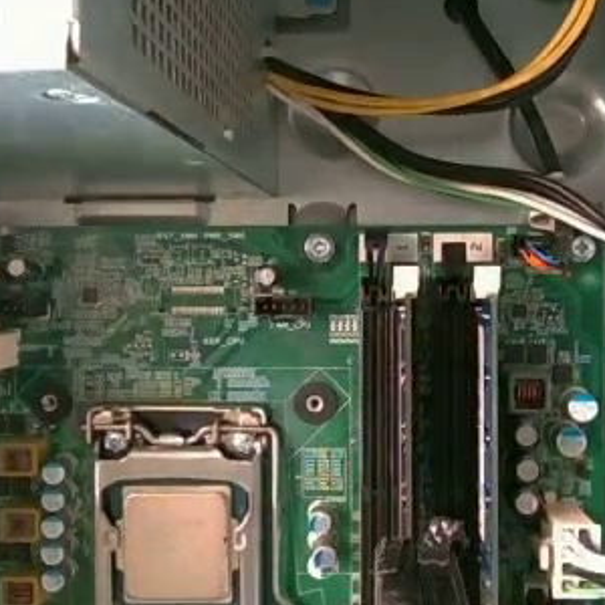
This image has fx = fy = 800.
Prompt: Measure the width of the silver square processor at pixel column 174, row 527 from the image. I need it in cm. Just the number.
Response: 3

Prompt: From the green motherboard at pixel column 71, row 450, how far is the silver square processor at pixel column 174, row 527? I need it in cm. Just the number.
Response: 4

